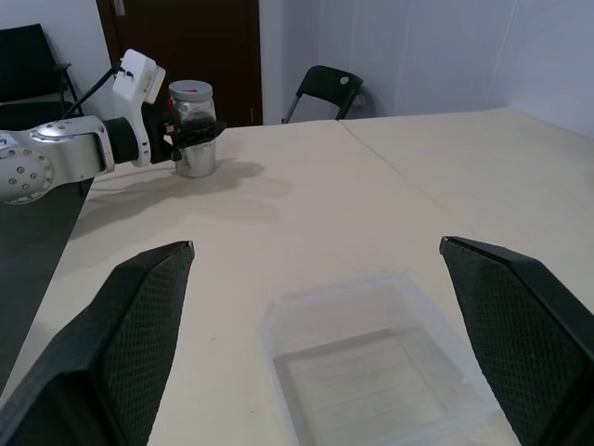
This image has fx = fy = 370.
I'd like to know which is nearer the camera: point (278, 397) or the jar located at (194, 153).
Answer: Point (278, 397), it seems.
